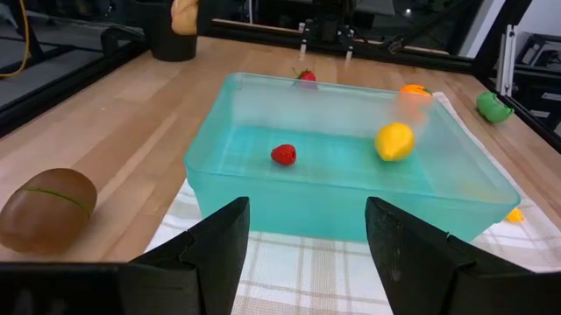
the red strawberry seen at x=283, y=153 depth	12 inches
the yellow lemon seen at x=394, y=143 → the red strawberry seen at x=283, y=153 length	5 inches
